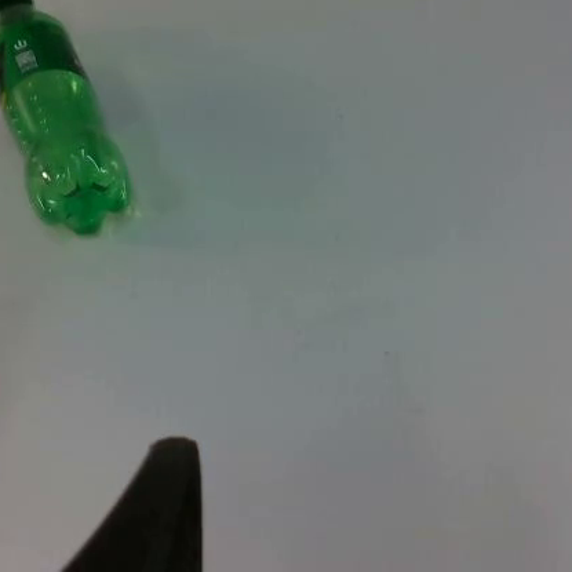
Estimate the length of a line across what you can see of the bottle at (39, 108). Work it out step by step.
Physical size: about 5.7 cm
Edges: (7, 119), (93, 92)
Size in pixels = sqrt((93 - 7)^2 + (119 - 92)^2) = 90 px
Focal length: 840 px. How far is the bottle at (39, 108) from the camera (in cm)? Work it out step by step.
Distance from the camera = focal length * physical size / size in pixels = 840 * 5.7 / 90 = 53.2 cm
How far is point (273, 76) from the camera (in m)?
0.625
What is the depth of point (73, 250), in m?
0.522
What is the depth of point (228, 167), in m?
0.564
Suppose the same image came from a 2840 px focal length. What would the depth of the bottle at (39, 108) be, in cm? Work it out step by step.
Distance from the camera = focal length * physical size / size in pixels = 2840 * 5.7 / 90 = 179.9 cm
